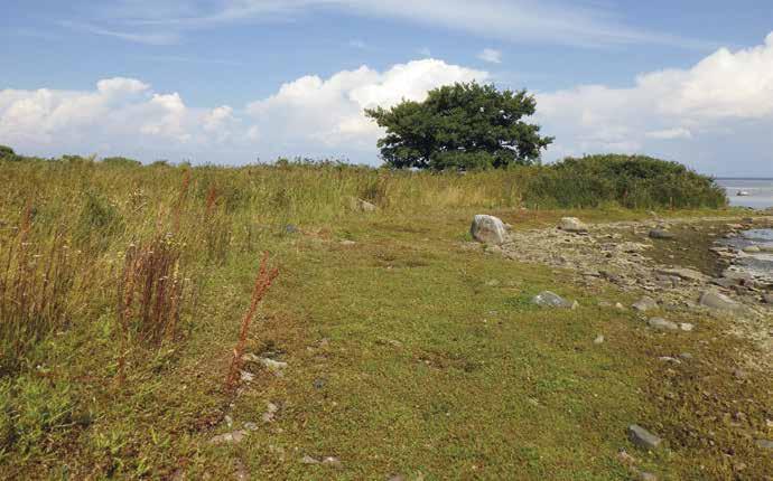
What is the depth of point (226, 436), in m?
3.297
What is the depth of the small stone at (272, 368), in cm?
430.1
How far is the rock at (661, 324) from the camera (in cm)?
568.4
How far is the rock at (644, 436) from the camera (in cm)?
358.0
